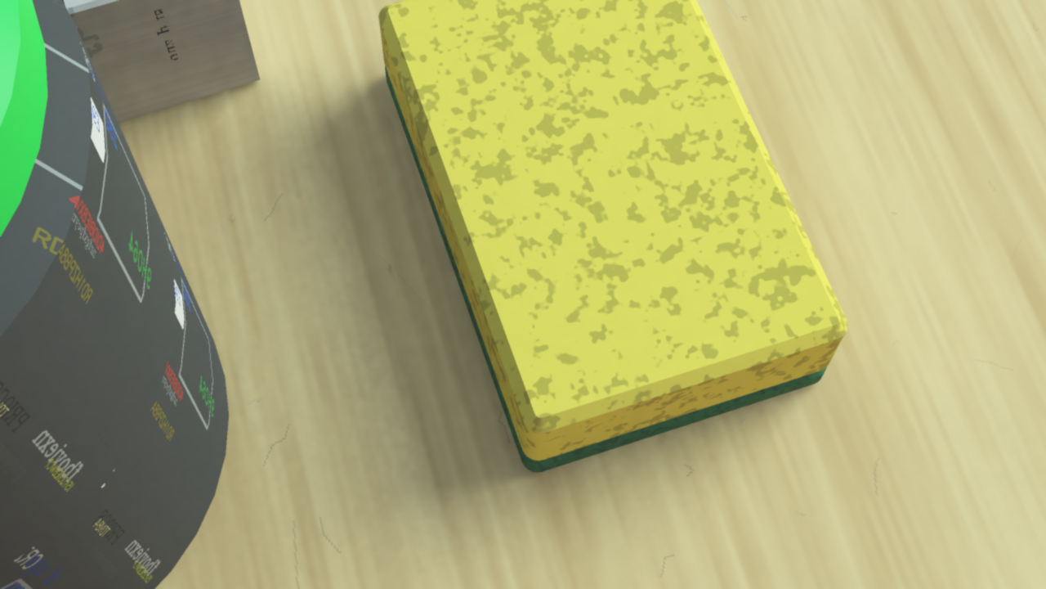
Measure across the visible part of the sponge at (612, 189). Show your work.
Physical span ≈ 6.3 cm
Edge pixels: (446, 249), (760, 137)
Apparent span = sqrt((760 - 446)^2 + (249 - 137)^2) = 333 px
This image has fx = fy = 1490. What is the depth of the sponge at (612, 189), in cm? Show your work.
Distance from the camera = focal length * physical span / apparent span = 1490 * 6.3 / 333 = 28.2 cm
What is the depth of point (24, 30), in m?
0.168
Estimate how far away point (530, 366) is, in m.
0.259
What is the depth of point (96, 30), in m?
0.279
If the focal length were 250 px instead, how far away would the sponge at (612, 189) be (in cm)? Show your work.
Distance from the camera = focal length * physical span / apparent span = 250 * 6.3 / 333 = 4.7 cm
